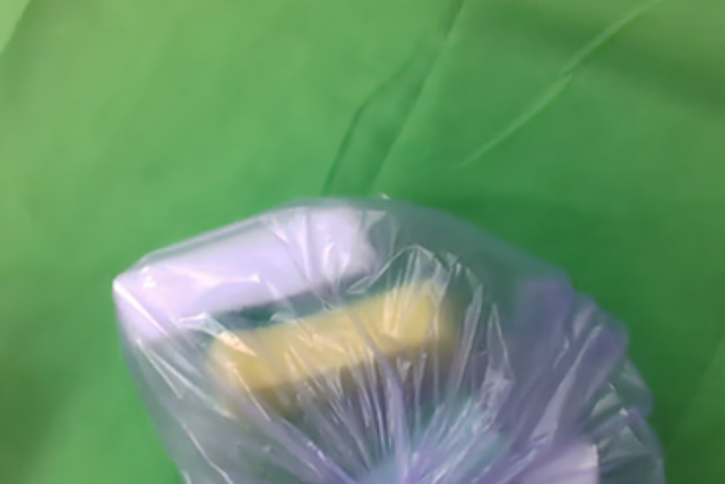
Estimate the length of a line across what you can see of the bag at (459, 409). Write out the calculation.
Actual size ≈ 19.5 cm
Endpoints: (144, 399), (645, 415)
Size in pixels = sqrt((645 - 144)^2 + (415 - 399)^2) = 501 px
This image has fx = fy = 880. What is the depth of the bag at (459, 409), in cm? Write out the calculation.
Distance = focal length * actual size / size in pixels = 880 * 19.5 / 501 = 34.3 cm
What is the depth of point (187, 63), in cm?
42.0
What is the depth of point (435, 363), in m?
0.314
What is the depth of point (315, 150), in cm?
42.1
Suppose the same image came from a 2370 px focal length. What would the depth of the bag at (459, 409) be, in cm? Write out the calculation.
Distance = focal length * actual size / size in pixels = 2370 * 19.5 / 501 = 92.2 cm
